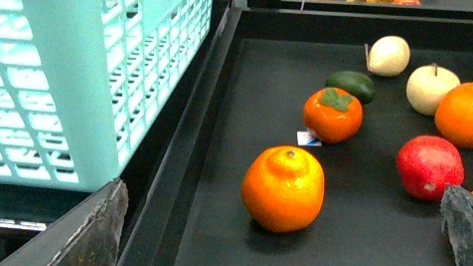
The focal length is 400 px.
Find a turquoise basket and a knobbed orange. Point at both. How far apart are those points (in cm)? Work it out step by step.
Turquoise basket: pixel (61, 19), depth ≈ 19.7 cm
Knobbed orange: pixel (282, 187), depth ≈ 42.3 cm
Offset in the image plane ≈ 18.2 cm
Depth offset = 42.3 − 19.7 = 22.6 cm
Total distance = √(offset in the image plane² + depth offset²) = √(18.2² + 22.6²) = 29.0 cm
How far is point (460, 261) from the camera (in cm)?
9.2
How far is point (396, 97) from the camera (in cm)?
75.6
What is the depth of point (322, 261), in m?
0.431
